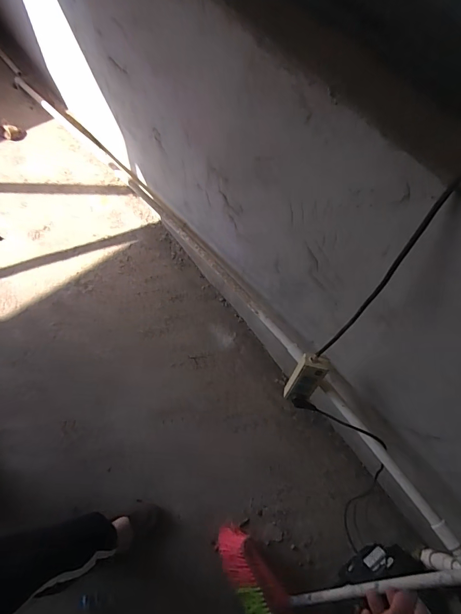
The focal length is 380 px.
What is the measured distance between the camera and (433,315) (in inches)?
23.80

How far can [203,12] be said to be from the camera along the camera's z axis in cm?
66.3

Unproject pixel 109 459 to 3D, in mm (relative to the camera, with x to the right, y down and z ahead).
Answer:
(-354, 448, 1116)

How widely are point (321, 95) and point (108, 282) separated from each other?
3.320ft

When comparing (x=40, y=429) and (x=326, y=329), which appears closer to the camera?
(x=326, y=329)

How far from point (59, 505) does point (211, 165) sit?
99.2cm

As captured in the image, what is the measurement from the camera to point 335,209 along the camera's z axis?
2.254 feet

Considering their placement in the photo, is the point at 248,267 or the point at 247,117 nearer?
the point at 247,117

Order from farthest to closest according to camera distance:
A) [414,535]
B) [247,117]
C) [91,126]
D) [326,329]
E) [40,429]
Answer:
[91,126]
[40,429]
[414,535]
[326,329]
[247,117]

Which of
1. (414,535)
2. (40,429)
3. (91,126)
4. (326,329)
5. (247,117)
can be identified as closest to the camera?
(247,117)

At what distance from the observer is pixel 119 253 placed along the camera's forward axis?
1.405 m

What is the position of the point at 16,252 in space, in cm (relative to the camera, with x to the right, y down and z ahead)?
(-78.7, -20.2, 140.3)

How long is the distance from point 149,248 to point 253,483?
87.5 centimetres

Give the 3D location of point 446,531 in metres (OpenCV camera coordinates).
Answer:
(0.434, 0.450, 0.764)

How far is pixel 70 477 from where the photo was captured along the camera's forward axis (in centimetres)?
108.7

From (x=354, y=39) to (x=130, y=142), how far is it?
2.942ft

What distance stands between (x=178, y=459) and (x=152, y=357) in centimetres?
32.8

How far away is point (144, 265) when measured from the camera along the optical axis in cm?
139.0

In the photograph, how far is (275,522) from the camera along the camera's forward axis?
3.466ft

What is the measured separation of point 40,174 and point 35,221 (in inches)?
9.99

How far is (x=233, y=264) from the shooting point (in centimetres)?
110.2

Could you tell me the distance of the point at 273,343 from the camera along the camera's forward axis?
127.1 cm

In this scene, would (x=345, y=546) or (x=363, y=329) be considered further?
(x=345, y=546)
